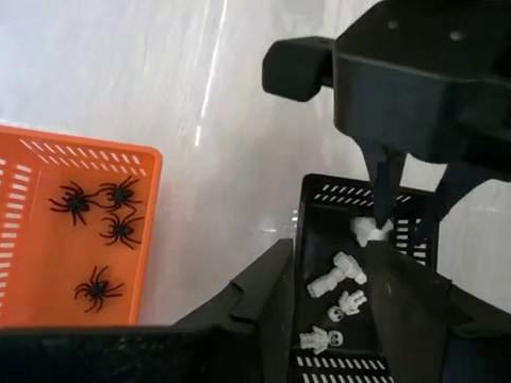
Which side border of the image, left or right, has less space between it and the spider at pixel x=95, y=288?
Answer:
Left.
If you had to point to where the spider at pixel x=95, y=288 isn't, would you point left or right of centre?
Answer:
Right.
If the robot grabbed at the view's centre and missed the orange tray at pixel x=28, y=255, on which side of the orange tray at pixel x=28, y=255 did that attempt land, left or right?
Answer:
Right.
